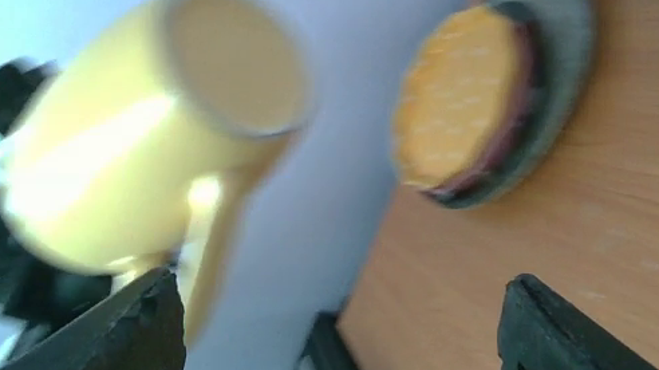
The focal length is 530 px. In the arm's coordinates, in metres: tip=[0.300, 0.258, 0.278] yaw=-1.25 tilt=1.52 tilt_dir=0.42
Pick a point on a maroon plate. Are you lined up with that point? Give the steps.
Maroon plate: pixel (513, 138)
Where the gripper would land if lowered vertically: below the picture
Offset right in the picture ≈ -0.097 m
Offset up in the picture ≈ 0.306 m
Picture right, in the arm's axes = (cos(yaw), sin(yaw)) = (cos(-1.25), sin(-1.25)) = (0.315, -0.949)
Picture up, in the arm's axes = (-sin(yaw), cos(yaw)) = (0.949, 0.315)
Move = offset right × picture right + offset up × picture up = -0.097 × (0.315, -0.949) + 0.306 × (0.949, 0.315) = (0.260, 0.188) m
Target = tip + move = (0.300, 0.258) + (0.260, 0.188) = (0.560, 0.446) m
Distance to move = √(0.260² + 0.188²) = 0.321 m
Lined up (within 0.02 m)? 0.321 ≥ 0.02, so no
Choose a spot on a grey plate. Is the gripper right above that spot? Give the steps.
Grey plate: pixel (571, 34)
Where the gripper would land if lowered vertically: below the picture
Offset right in the picture ≈ -0.009 m
Offset up in the picture ≈ 0.372 m
Picture right, in the arm's axes = (cos(yaw), sin(yaw)) = (cos(-1.25), sin(-1.25)) = (0.315, -0.949)
Picture up, in the arm's axes = (-sin(yaw), cos(yaw)) = (0.949, 0.315)
Move = offset right × picture right + offset up × picture up = -0.009 × (0.315, -0.949) + 0.372 × (0.949, 0.315) = (0.350, 0.126) m
Target = tip + move = (0.300, 0.258) + (0.350, 0.126) = (0.650, 0.384) m
Distance to move = √(0.350² + 0.126²) = 0.372 m
Lined up (within 0.02 m)? 0.372 ≥ 0.02, so no
